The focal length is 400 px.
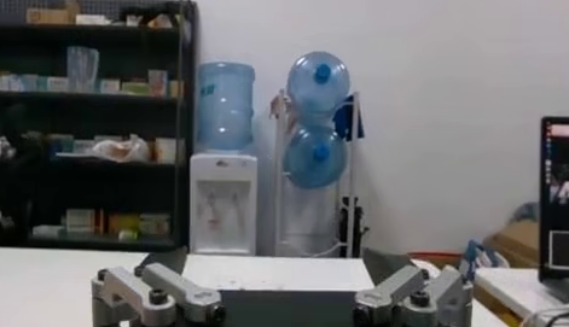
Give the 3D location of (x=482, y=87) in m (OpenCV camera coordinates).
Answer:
(1.053, -0.407, 2.176)

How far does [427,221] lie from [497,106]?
0.720 m

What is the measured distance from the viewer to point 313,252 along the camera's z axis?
215.8 centimetres

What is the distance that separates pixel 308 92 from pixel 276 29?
570 millimetres

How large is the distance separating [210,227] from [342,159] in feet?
2.146

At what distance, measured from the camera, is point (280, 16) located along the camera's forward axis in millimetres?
2049

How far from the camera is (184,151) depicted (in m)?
1.910

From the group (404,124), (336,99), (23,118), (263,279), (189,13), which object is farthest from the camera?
(404,124)

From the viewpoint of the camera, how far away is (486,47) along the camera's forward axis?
2154 millimetres

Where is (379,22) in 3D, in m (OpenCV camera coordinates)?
(0.494, -0.738, 2.092)

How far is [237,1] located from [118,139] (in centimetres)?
93.5

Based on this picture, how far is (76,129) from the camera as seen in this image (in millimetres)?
1999

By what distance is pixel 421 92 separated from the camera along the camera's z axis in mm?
2152

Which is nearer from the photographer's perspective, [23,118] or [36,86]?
[23,118]

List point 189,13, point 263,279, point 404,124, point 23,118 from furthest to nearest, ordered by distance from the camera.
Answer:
point 404,124, point 189,13, point 23,118, point 263,279

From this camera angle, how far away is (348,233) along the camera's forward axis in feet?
6.104

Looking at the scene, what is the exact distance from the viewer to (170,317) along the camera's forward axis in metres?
0.147

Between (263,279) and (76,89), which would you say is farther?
(76,89)

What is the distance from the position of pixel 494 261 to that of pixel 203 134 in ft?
4.927

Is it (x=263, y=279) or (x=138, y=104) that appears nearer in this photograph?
(x=263, y=279)

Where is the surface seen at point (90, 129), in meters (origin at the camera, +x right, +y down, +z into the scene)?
(-1.023, -0.177, 2.005)

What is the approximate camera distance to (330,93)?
1.679 metres

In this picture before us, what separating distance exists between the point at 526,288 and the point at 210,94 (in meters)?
1.452
